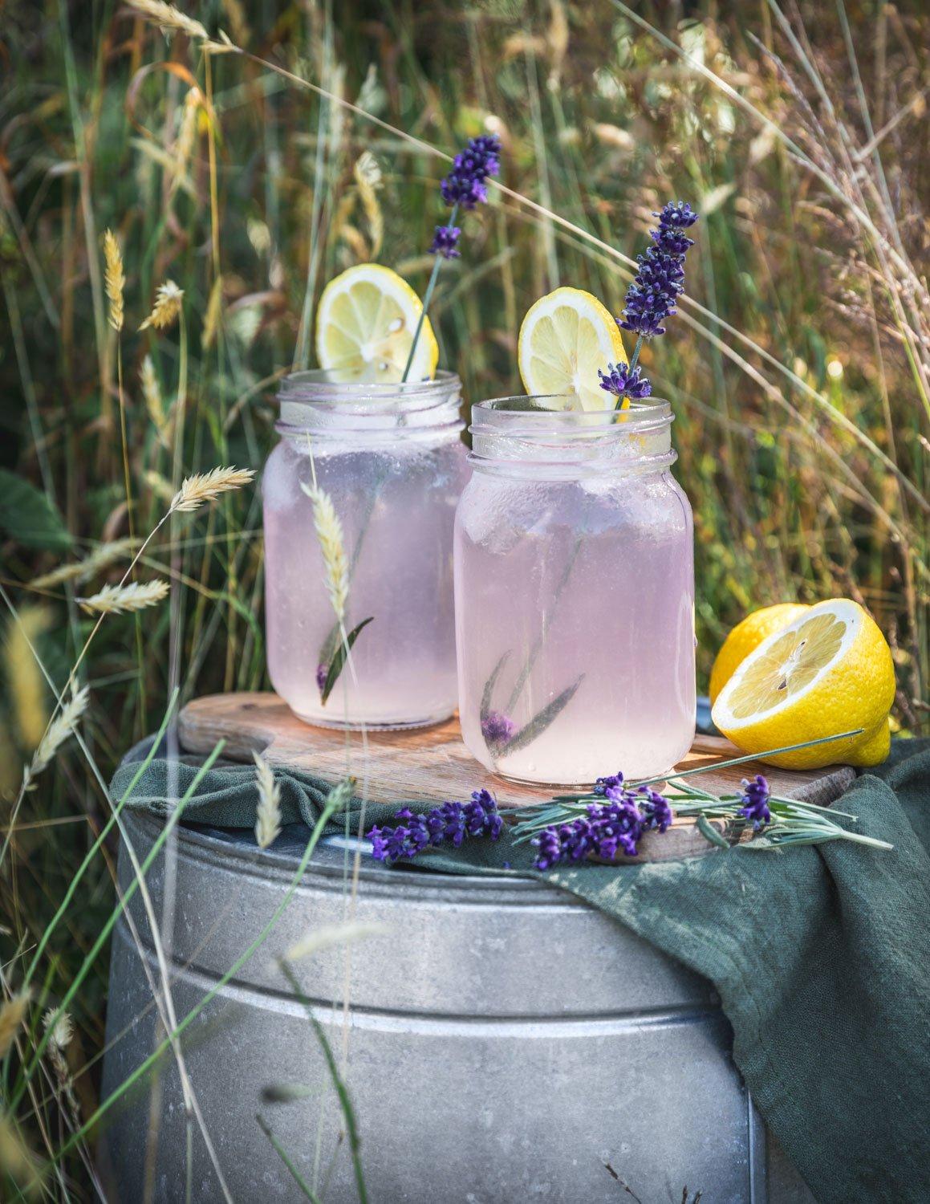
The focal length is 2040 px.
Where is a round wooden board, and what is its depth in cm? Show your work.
Position in the image: (452, 761)
Edges: (178, 722), (828, 804)
Size in pixels = sqrt((828 - 178)**2 + (804 - 722)**2) = 655 px
Physical size ~ 24.6 cm
Distance from the camera = focal length * physical size / size in pixels = 2040 * 24.6 / 655 = 76.6 cm
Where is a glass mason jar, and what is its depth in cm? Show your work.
Position in the image: (574, 592)
Edges: (566, 412), (581, 784)
Size in pixels = sqrt((581 - 566)**2 + (784 - 412)**2) = 372 px
Physical size ~ 12.9 cm
Distance from the camera = focal length * physical size / size in pixels = 2040 * 12.9 / 372 = 70.7 cm
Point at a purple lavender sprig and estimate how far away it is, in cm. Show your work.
Position in the image: (459, 199)
Edges: (401, 382), (487, 134)
Size in pixels = sqrt((487 - 401)**2 + (382 - 134)**2) = 262 px
Physical size ~ 9.3 cm
Distance from the camera = focal length * physical size / size in pixels = 2040 * 9.3 / 262 = 72.4 cm
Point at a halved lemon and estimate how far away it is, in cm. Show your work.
Position in the image: (814, 690)
Edges: (729, 736), (886, 647)
Size in pixels = sqrt((886 - 729)**2 + (736 - 647)**2) = 180 px
Physical size ~ 6.5 cm
Distance from the camera = focal length * physical size / size in pixels = 2040 * 6.5 / 180 = 73.7 cm
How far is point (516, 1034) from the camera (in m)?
0.649
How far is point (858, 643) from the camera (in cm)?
72.2
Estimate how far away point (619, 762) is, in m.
0.713
